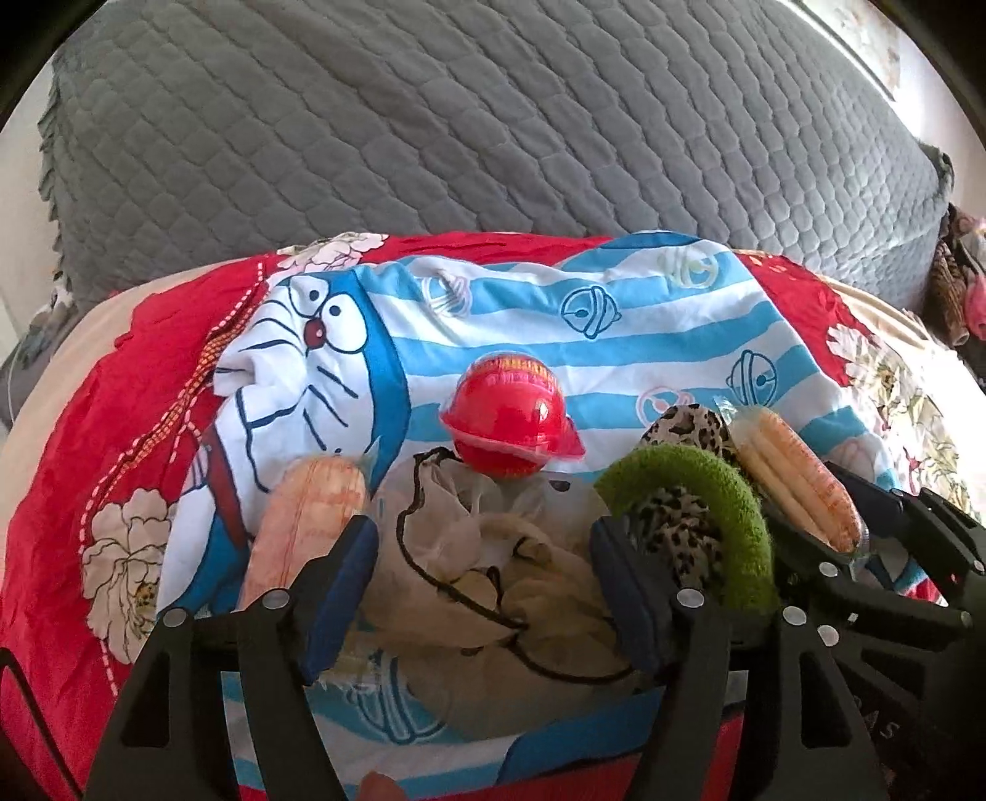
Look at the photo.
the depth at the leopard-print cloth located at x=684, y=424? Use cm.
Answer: 15.0 cm, roughly.
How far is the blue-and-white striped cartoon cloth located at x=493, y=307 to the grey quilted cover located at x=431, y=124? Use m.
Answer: The distance is about 0.276 m.
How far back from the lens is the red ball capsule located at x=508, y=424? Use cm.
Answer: 13.0 cm, roughly.
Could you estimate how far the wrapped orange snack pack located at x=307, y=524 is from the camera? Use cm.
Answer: The depth is 11.4 cm.
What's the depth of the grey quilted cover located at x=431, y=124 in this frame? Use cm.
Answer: Roughly 30.8 cm from the viewpoint.
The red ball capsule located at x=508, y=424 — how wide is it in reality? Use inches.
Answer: Approximately 1.8 in.
